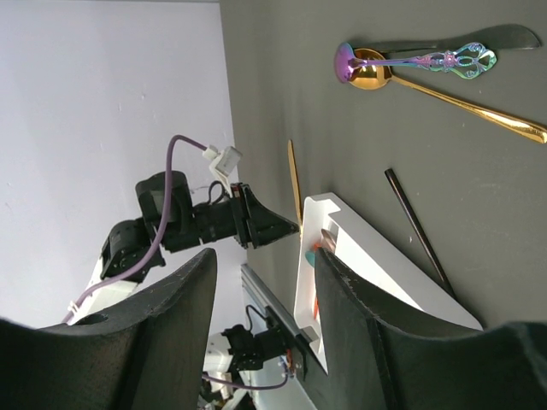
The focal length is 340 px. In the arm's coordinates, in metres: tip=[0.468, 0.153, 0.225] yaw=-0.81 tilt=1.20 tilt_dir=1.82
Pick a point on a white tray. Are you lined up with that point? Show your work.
White tray: at (363, 249)
Going straight down, the gripper lands at: (540, 192)
Offset right in the picture: about -0.132 m
Offset up in the picture: about -0.109 m
Picture right, in the arm's axes = (cos(yaw), sin(yaw)) = (cos(-0.81), sin(-0.81)) = (0.689, -0.724)
Picture up, in the arm's axes = (-sin(yaw), cos(yaw)) = (0.724, 0.689)
Move = offset right * picture right + offset up * picture up = -0.132 * (0.689, -0.724) + (-0.109) * (0.724, 0.689) = (-0.170, 0.020) m
Target = tip + move = (0.468, 0.153) + (-0.170, 0.020) = (0.298, 0.173) m
Length of the move = sqrt((-0.170)^2 + 0.020^2) = 0.171 m
Lined up (within 0.02 m)? 0.171 >= 0.02, so no
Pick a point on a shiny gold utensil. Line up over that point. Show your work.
Shiny gold utensil: at (371, 77)
Going straight down, the gripper lands at: (540, 192)
Offset right in the picture: about -0.171 m
Offset up in the picture: about 0.068 m
Picture right, in the arm's axes = (cos(yaw), sin(yaw)) = (cos(-0.81), sin(-0.81)) = (0.689, -0.724)
Picture up, in the arm's axes = (-sin(yaw), cos(yaw)) = (0.724, 0.689)
Move = offset right * picture right + offset up * picture up = -0.171 * (0.689, -0.724) + 0.068 * (0.724, 0.689) = (-0.069, 0.171) m
Target = tip + move = (0.468, 0.153) + (-0.069, 0.171) = (0.399, 0.324) m
Length of the move = sqrt((-0.069)^2 + 0.171^2) = 0.184 m
Lined up to begin with (within 0.02 m)? 0.184 >= 0.02, so no
